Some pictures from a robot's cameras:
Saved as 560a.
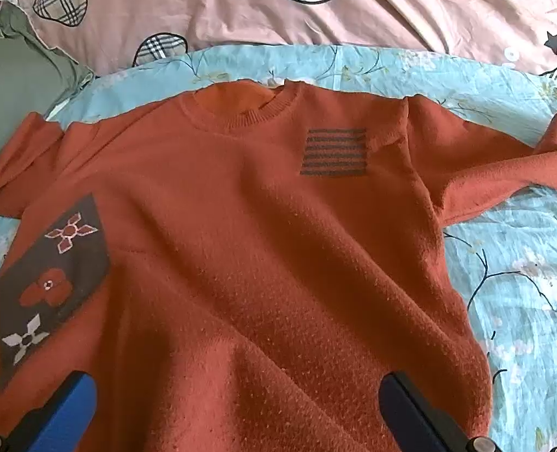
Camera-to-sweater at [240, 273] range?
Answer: ~244 mm
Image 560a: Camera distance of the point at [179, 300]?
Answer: ~208 mm
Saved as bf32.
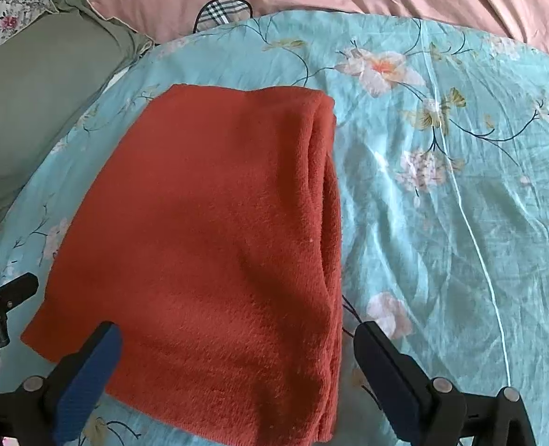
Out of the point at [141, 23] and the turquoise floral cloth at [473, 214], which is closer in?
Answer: the turquoise floral cloth at [473, 214]
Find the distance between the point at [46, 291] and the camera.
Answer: ~186 mm
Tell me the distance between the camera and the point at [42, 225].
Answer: ~293 mm
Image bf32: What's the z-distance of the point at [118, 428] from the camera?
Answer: ~137 mm
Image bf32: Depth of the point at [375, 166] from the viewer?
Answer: ~237 mm
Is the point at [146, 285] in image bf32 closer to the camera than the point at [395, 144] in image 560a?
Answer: yes
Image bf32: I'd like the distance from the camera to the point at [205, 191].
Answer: ~198 mm
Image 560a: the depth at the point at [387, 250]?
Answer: ~242 mm
